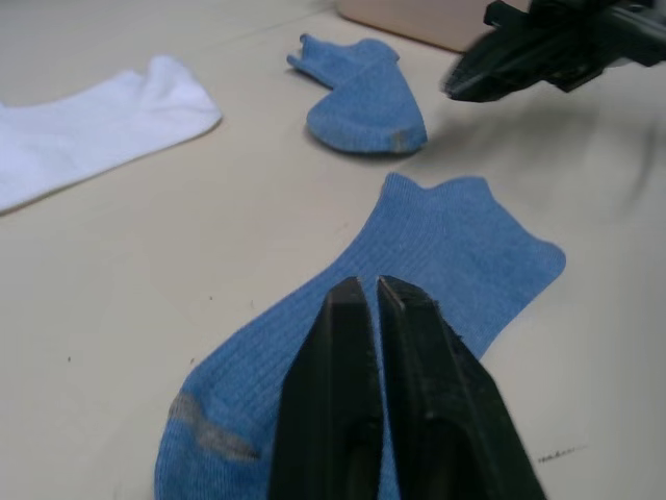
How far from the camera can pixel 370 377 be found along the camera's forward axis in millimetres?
63

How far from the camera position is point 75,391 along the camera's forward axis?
14.3 cm

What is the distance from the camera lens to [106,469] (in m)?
0.13

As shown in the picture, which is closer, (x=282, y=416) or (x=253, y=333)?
(x=282, y=416)

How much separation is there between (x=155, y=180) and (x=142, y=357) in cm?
11.2

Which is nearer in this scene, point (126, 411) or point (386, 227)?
point (126, 411)

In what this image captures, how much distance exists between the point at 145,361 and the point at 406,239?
12.6 cm

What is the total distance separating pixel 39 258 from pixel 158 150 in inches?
3.70

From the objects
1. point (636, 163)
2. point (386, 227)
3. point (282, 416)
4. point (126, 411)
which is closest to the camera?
point (282, 416)

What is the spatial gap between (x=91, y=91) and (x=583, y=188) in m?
0.33

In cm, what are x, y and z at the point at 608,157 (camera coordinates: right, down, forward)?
(19.6, -6.4, 28.8)

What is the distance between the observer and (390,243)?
7.85 inches

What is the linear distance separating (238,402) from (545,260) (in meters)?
0.16

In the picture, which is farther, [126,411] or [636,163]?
[636,163]

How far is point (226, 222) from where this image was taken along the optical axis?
20.9 centimetres

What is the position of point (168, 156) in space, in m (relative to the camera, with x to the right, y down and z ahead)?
(-0.096, -0.055, 0.245)

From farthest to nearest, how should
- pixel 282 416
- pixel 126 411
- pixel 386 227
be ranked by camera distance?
pixel 386 227, pixel 126 411, pixel 282 416

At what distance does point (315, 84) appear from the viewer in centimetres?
32.6

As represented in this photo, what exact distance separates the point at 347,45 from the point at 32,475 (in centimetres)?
38.5

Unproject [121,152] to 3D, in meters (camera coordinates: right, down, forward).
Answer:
(-0.121, -0.056, 0.239)

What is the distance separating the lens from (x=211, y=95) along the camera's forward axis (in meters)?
0.30

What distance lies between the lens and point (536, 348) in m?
0.17

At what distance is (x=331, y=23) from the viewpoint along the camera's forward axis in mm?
432
